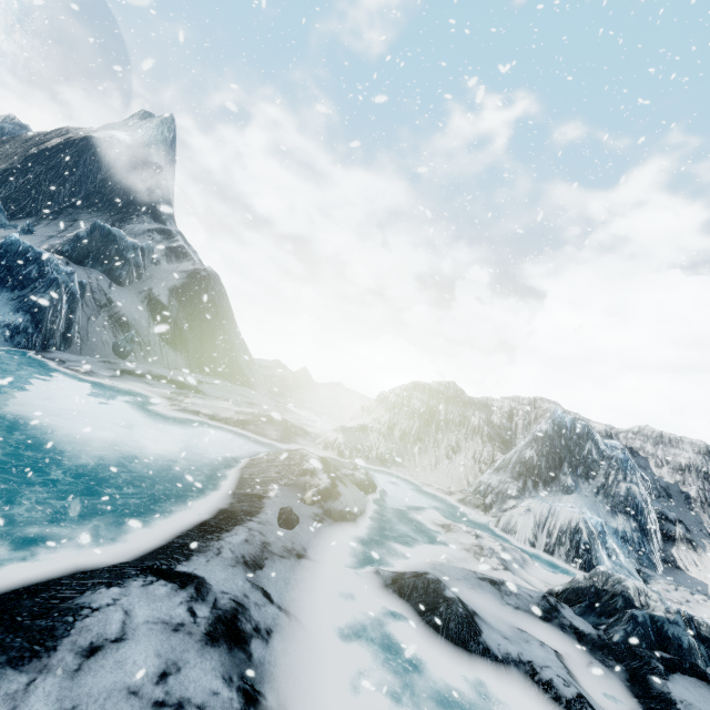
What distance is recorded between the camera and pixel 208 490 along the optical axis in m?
8.27

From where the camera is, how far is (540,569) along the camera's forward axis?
30.8 feet

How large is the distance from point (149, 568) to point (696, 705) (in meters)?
7.53

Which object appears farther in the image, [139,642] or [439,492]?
[439,492]

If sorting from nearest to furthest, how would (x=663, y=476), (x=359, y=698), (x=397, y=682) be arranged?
1. (x=359, y=698)
2. (x=397, y=682)
3. (x=663, y=476)

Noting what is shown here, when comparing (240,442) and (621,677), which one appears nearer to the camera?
(621,677)

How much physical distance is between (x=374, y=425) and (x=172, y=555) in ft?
48.0

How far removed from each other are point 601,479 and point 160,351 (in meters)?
29.2

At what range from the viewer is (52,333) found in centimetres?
2095

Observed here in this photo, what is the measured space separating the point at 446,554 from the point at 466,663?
3.65 metres

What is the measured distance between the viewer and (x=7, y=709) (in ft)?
7.73

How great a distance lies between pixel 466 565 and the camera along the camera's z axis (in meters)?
8.10

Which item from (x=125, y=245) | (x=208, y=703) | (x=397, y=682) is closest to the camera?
(x=208, y=703)

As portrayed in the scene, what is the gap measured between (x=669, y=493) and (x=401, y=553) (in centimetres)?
1566

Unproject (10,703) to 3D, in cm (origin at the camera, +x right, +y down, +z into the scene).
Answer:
(-232, 235, 239)

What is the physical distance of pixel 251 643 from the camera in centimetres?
385

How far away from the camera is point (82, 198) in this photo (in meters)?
39.7

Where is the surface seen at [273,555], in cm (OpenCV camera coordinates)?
(-132, 324, 574)

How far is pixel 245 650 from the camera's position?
3.72m

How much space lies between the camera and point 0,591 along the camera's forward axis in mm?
3678

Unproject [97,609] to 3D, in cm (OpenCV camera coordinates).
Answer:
(-242, 239, 333)

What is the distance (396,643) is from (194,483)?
19.2 feet

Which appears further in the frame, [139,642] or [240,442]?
[240,442]
